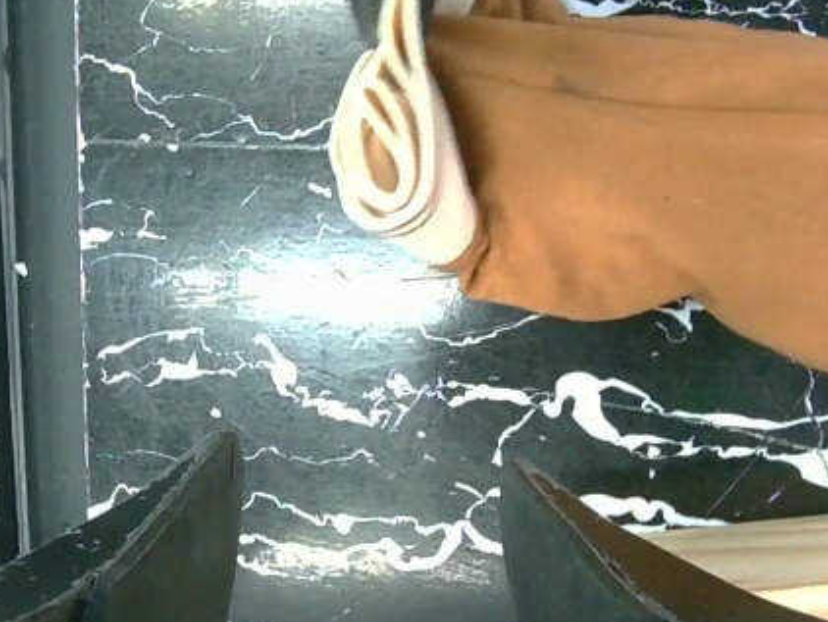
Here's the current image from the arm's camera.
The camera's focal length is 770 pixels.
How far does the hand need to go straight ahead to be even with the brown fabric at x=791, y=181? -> 2.8in
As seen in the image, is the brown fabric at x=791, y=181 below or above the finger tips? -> above
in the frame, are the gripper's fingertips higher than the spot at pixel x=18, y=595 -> yes
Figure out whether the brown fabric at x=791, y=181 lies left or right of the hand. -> right
